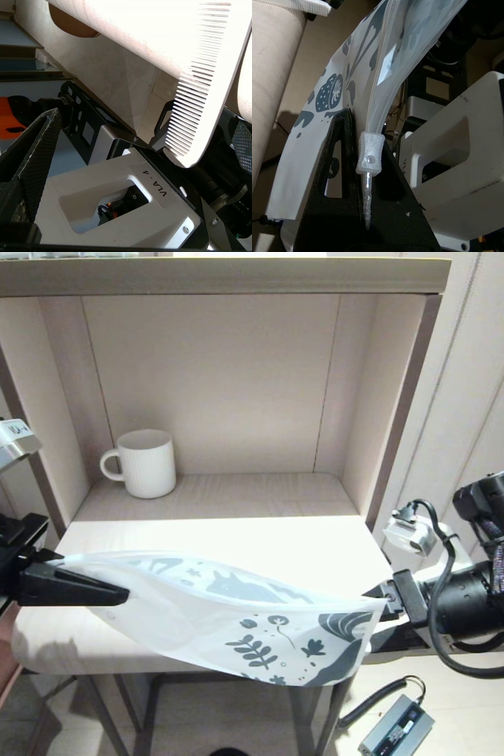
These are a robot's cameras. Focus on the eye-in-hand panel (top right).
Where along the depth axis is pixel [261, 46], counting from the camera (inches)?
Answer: 10.3 inches
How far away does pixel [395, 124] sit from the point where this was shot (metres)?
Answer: 0.606 metres
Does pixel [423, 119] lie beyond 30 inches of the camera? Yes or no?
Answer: no
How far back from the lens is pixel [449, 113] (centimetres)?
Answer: 39.8 centimetres
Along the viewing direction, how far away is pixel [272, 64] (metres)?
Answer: 0.264 metres
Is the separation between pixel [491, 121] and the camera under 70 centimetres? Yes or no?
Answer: yes
